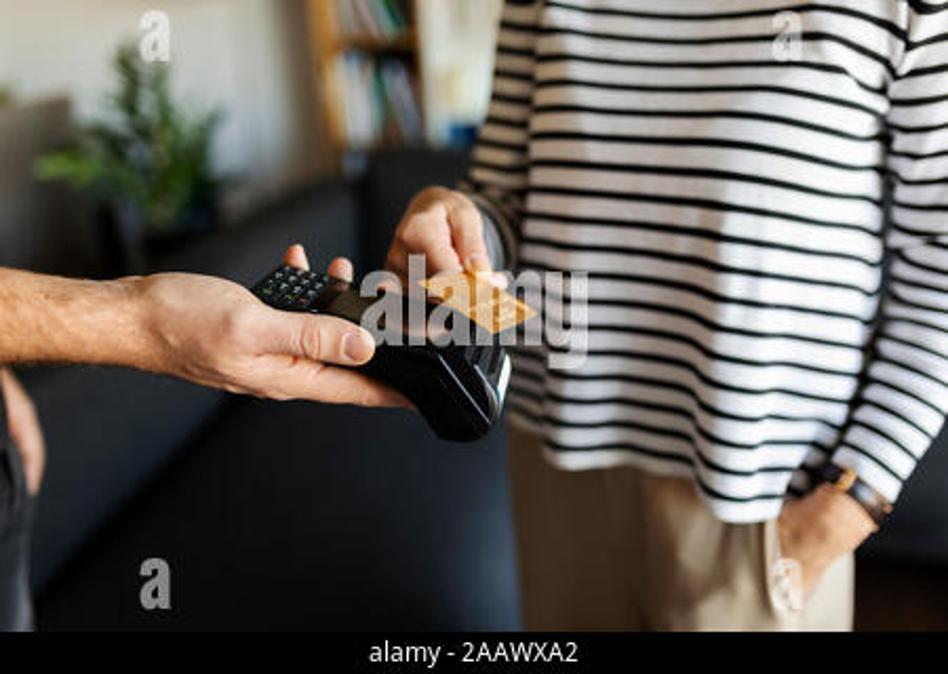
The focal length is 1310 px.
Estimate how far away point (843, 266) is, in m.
0.912
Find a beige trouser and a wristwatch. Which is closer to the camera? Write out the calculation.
Beige trouser: at (649, 557), depth ≈ 103.9 cm
Wristwatch: at (856, 491), depth ≈ 94.1 cm
Compare the depths: 94.1 < 103.9
Answer: wristwatch
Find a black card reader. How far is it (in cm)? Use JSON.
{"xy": [409, 361], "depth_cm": 84.7}
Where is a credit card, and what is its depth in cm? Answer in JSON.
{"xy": [479, 300], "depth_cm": 87.6}
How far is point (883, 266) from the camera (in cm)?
94.8
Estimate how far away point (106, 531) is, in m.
1.493
